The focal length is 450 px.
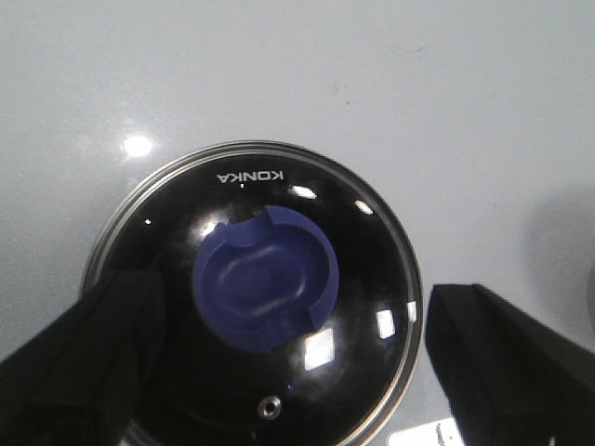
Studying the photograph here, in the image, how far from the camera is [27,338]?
0.295m

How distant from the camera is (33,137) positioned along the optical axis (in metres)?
0.339

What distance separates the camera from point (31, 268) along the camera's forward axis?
1.014 feet

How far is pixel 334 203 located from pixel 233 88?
6.59 inches

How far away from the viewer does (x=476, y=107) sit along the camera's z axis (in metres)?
0.401

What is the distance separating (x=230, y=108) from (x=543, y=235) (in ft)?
0.883

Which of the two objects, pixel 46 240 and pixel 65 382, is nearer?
pixel 65 382

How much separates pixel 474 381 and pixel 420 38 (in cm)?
39.1

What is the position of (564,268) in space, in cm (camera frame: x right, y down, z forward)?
(20.5, 5.1, 35.4)

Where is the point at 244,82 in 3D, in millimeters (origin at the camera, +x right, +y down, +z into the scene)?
(-44, -100, 379)

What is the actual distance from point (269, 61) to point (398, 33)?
124 millimetres

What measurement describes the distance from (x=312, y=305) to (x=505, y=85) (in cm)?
32.2

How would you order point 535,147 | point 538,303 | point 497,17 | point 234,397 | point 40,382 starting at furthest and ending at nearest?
point 497,17, point 535,147, point 538,303, point 234,397, point 40,382

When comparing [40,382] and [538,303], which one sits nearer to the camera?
[40,382]

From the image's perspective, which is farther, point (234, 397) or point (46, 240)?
point (46, 240)

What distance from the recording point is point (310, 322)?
189mm

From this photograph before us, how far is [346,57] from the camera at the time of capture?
402mm

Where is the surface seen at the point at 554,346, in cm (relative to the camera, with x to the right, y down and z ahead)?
(4.4, 2.4, 7.8)

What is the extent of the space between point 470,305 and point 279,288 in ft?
0.358

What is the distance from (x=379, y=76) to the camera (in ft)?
1.308

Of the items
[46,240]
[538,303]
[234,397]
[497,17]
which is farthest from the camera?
[497,17]

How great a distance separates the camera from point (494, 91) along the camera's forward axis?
1.343 ft

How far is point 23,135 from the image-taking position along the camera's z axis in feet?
1.113
